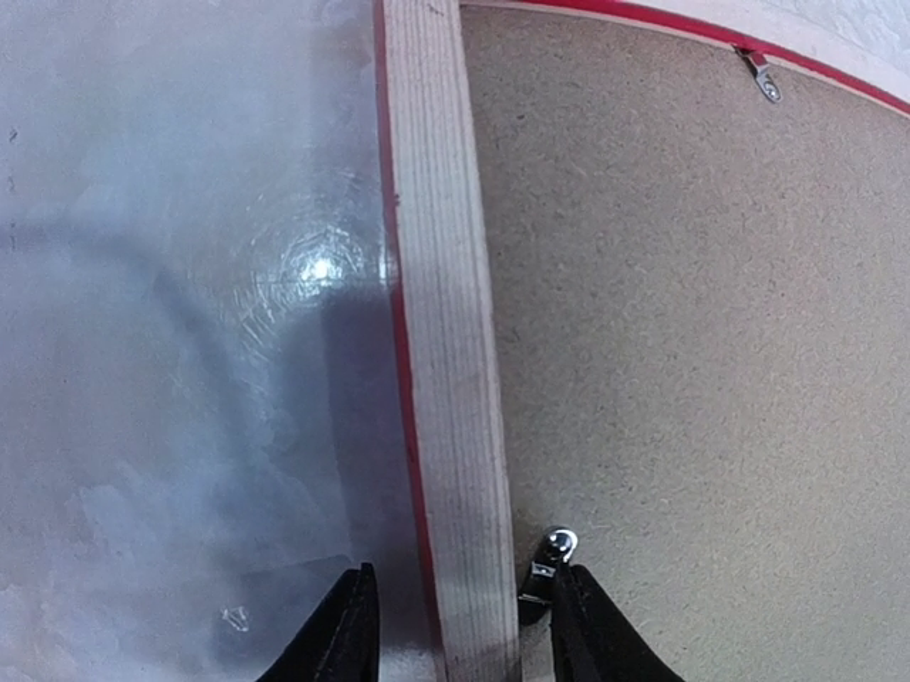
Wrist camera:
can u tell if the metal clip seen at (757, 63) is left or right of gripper Easy: right.
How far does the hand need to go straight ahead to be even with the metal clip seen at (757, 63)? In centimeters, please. About 6.5 centimeters, forward only.
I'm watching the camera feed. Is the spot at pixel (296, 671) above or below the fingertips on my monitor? The spot at pixel (296, 671) appears below the fingertips in the 2D image.
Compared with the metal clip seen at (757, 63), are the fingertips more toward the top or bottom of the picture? The fingertips are nearer the bottom of the picture than the metal clip seen at (757, 63).
